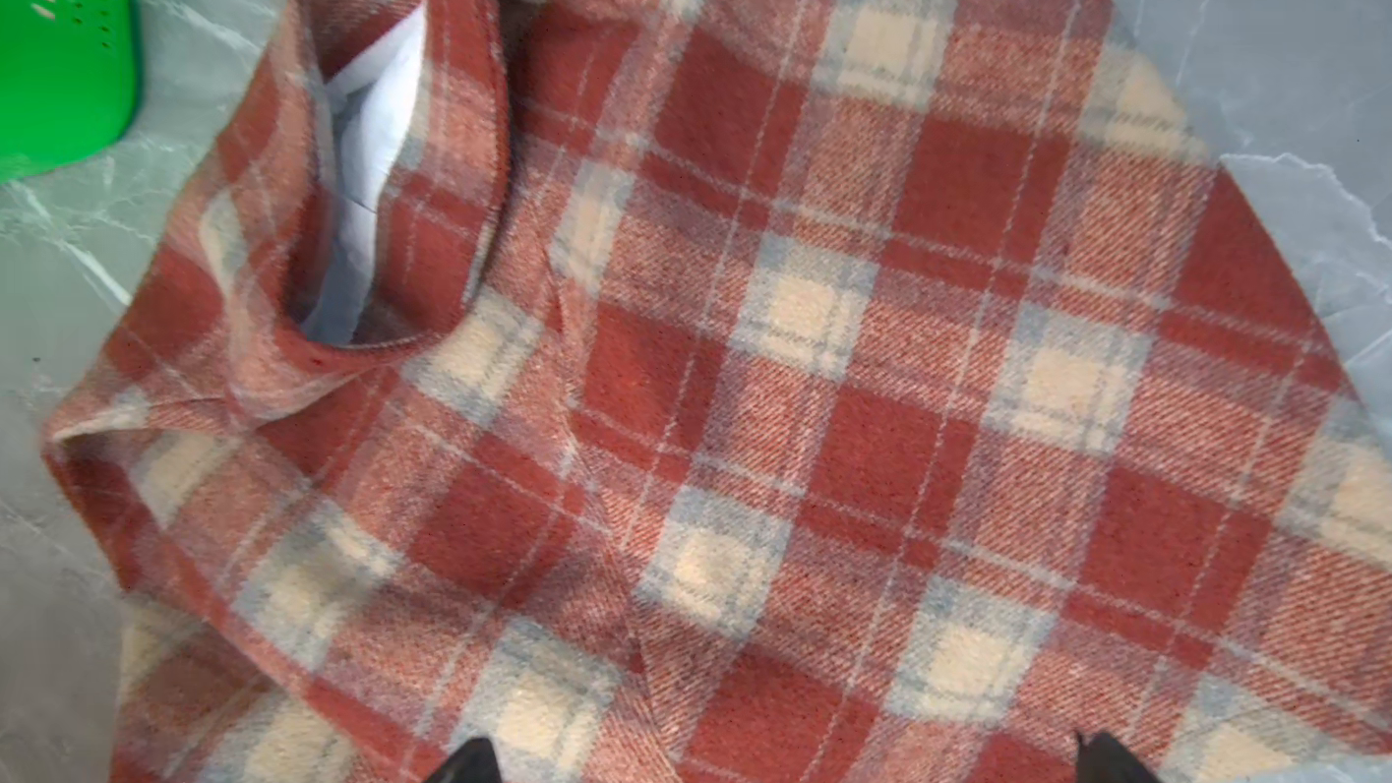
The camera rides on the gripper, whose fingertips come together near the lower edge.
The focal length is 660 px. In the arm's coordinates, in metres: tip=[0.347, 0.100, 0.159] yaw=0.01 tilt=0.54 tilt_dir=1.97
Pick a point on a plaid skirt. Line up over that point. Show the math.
Plaid skirt: at (788, 385)
Spot straight below the gripper: (872, 555)
Gap right in the picture ~ -0.030 m
Gap up in the picture ~ 0.057 m
Picture right, in the arm's axes = (cos(yaw), sin(yaw)) = (cos(0.01), sin(0.01)) = (1.000, 0.010)
Picture up, in the arm's axes = (-sin(yaw), cos(yaw)) = (-0.010, 1.000)
Move = gap right * picture right + gap up * picture up = -0.030 * (1.000, 0.010) + 0.057 * (-0.010, 1.000) = (-0.031, 0.057) m
Target = tip + move = (0.347, 0.100) + (-0.031, 0.057) = (0.316, 0.157) m
Distance to move = sqrt((-0.031)**2 + 0.057**2) = 0.065 m
Lined up already (within 0.02 m)? 0.065 >= 0.02, so no
